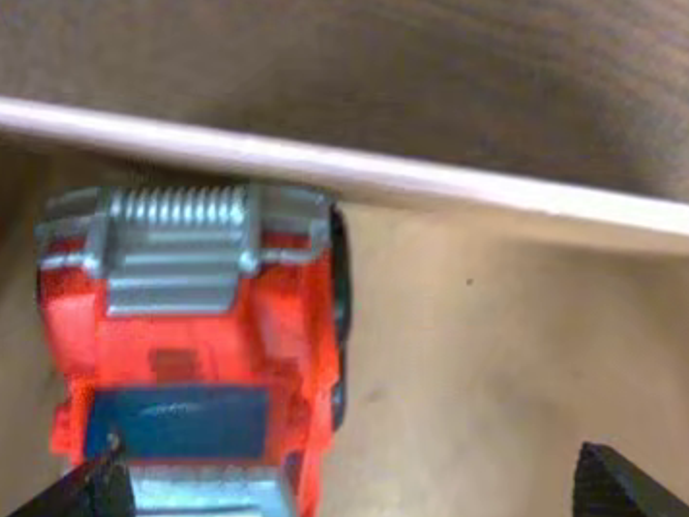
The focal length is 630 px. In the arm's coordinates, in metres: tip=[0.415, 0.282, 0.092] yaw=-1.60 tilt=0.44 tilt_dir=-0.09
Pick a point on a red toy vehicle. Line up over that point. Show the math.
Red toy vehicle: at (194, 283)
Going straight down, the gripper lands at: (332, 431)
Error right in the image ≈ -0.025 m
Error up in the image ≈ 0.029 m
Image right, in the arm's axes = (cos(yaw), sin(yaw)) = (cos(-1.60), sin(-1.60)) = (-0.029, -1.000)
Image up, in the arm's axes = (-sin(yaw), cos(yaw)) = (1.000, -0.029)
Move = error right × image right + error up × image up = -0.025 × (-0.029, -1.000) + 0.029 × (1.000, -0.029) = (0.030, 0.024) m
Goal = tip + move = (0.415, 0.282) + (0.030, 0.024) = (0.445, 0.306) m
Length of the move = √(0.030² + 0.024²) = 0.038 m
Lined up before moving (within 0.02 m)? 0.038 ≥ 0.02, so no
